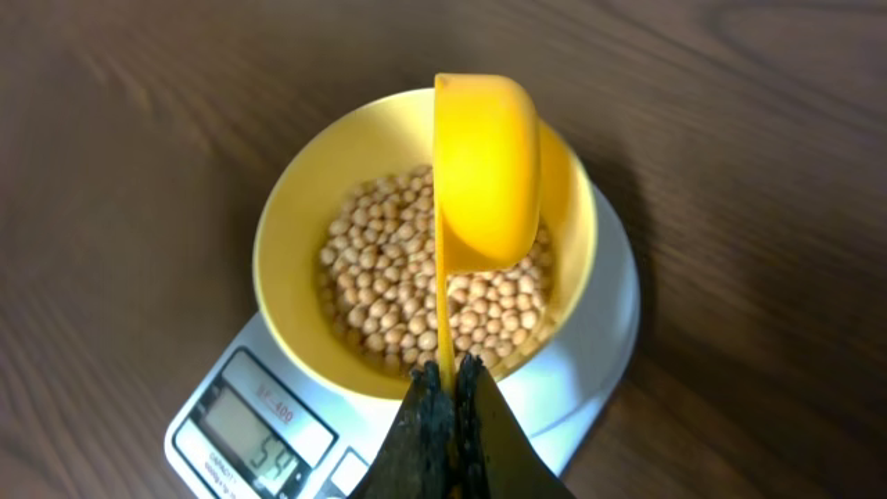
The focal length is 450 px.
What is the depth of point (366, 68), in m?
0.306
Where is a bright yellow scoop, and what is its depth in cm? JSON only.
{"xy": [485, 111], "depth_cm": 11.9}
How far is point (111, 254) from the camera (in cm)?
27.9
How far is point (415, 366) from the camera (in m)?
0.169
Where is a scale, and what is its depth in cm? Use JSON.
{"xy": [272, 438], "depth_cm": 19.7}
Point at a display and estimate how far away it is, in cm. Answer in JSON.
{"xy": [244, 434], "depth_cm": 20.1}
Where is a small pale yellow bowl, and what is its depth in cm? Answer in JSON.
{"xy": [374, 144], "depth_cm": 18.7}
